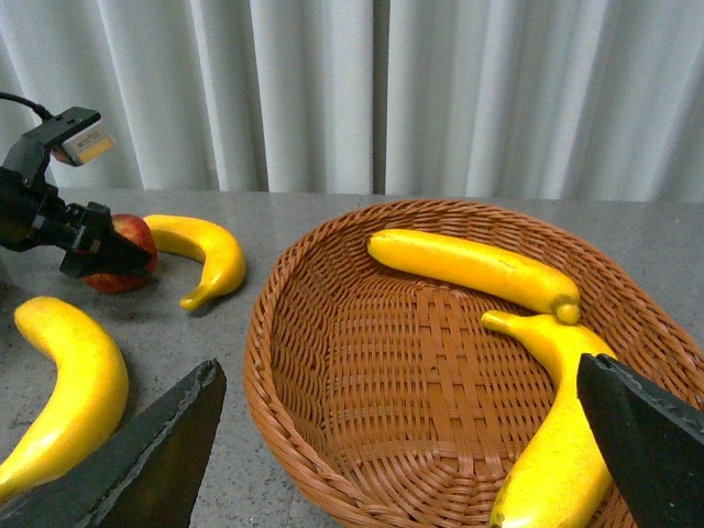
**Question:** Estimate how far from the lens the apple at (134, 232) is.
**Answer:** about 39.5 cm

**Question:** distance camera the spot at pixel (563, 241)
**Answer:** about 36.1 cm

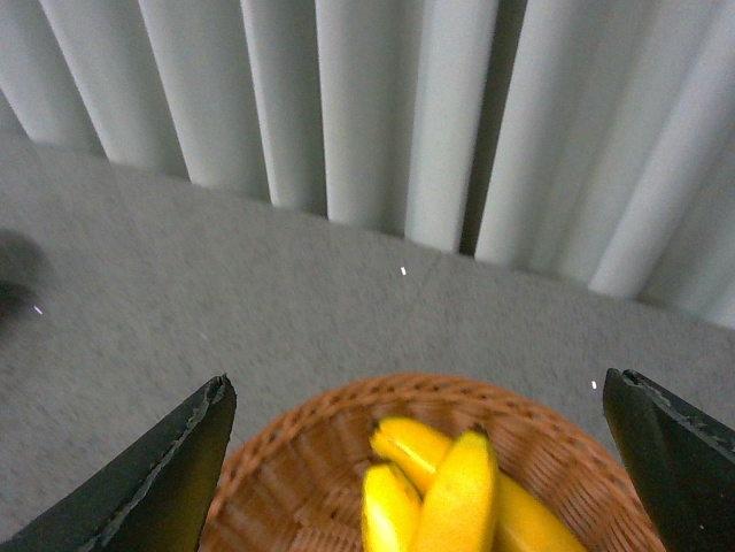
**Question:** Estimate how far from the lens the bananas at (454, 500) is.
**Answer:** about 21.7 cm

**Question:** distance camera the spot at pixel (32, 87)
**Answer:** about 58.5 cm

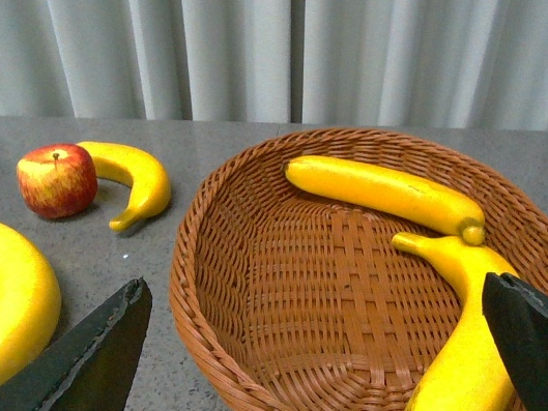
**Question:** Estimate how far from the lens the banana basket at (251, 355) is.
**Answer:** about 25.7 cm

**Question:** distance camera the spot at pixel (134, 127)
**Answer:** about 61.9 cm

